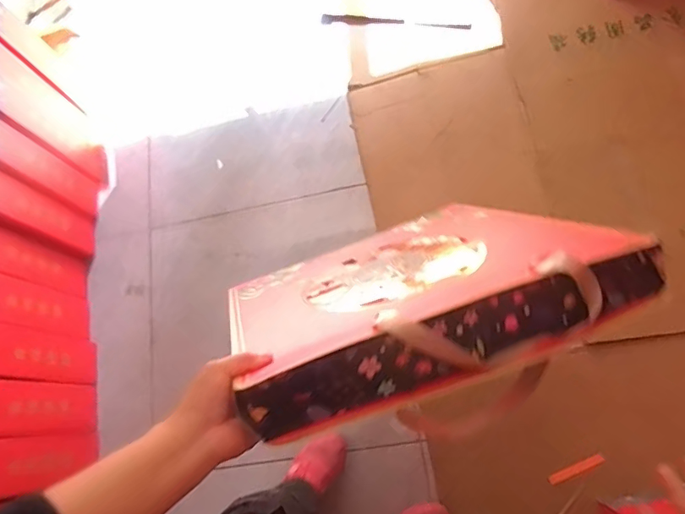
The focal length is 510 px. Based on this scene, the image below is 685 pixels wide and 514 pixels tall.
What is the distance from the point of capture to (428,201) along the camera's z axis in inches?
46.77

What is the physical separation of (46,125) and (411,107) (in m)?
0.92

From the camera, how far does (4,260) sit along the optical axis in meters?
1.04

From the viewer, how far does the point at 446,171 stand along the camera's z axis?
1.20 meters

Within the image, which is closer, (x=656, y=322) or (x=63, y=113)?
(x=656, y=322)

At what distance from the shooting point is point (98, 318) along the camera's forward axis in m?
1.25

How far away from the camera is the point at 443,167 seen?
3.949 ft

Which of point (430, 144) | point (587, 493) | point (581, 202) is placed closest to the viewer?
point (587, 493)

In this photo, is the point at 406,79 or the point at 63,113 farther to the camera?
the point at 63,113

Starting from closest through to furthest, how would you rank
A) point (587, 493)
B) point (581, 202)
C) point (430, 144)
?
point (587, 493), point (581, 202), point (430, 144)

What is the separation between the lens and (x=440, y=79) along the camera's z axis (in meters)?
1.28

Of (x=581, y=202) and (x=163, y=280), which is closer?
(x=581, y=202)

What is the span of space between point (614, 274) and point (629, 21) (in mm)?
1012

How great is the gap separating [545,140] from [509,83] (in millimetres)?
182

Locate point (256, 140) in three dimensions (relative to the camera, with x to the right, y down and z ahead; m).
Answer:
(-0.228, -0.309, 1.343)

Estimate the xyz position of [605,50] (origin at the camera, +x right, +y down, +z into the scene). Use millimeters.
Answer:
(630, -496, 1213)

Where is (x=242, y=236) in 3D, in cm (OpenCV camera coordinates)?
(-24.8, -5.1, 125.3)

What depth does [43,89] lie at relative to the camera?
1.39 m

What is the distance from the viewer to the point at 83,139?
57.47 inches

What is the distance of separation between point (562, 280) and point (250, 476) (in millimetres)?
821

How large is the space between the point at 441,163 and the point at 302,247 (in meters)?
0.39

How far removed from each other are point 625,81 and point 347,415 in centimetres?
112.2

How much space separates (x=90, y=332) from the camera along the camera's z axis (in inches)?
48.64
